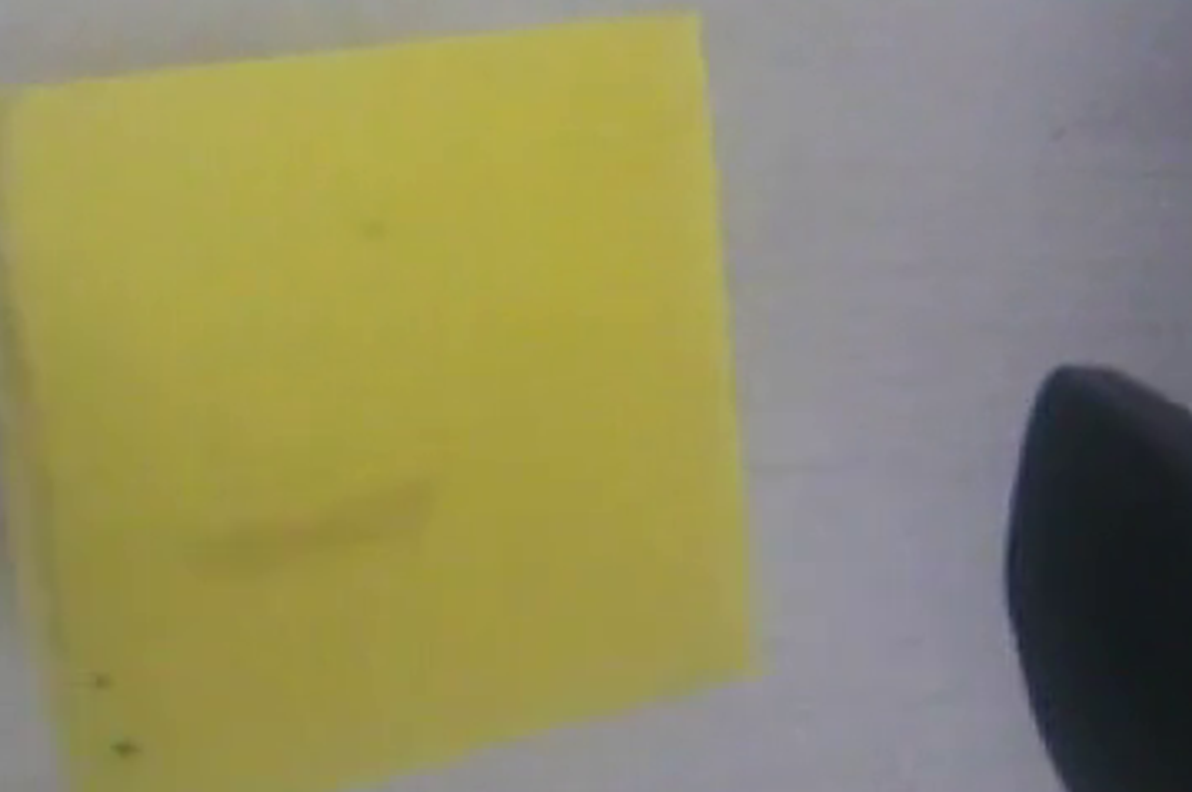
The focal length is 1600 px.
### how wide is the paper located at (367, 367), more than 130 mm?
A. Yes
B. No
B. No

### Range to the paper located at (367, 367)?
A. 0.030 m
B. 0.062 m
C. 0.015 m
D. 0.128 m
D. 0.128 m

